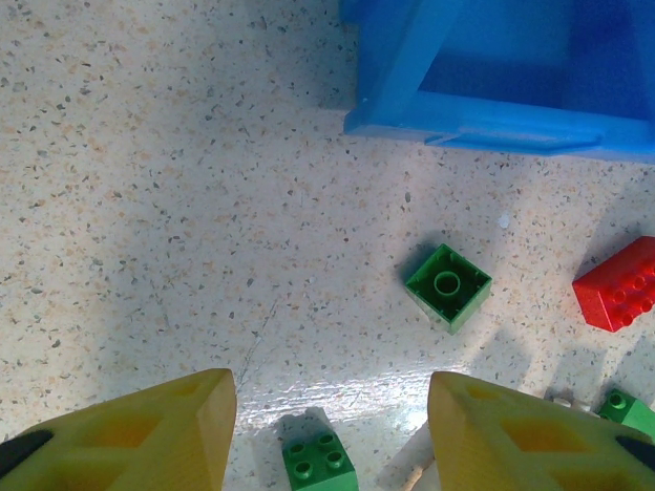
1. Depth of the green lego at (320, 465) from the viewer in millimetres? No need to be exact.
201 millimetres.
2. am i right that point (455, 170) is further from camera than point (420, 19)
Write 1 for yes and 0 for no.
1
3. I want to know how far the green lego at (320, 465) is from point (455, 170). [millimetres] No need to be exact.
170 millimetres.
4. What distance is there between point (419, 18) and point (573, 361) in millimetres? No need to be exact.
243 millimetres.
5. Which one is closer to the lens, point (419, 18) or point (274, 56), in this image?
Point (419, 18).
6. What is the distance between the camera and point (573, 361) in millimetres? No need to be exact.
263 millimetres.
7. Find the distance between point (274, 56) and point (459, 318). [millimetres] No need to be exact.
157 millimetres.
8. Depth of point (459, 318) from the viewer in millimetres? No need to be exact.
203 millimetres.
